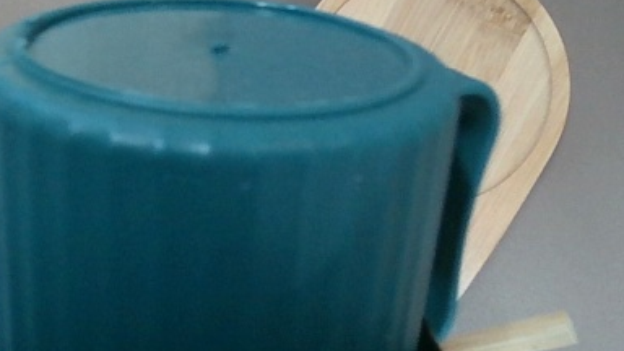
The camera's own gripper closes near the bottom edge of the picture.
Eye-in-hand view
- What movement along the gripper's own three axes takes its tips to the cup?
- Right 0.006 metres, up 0.051 metres, back 0.080 metres
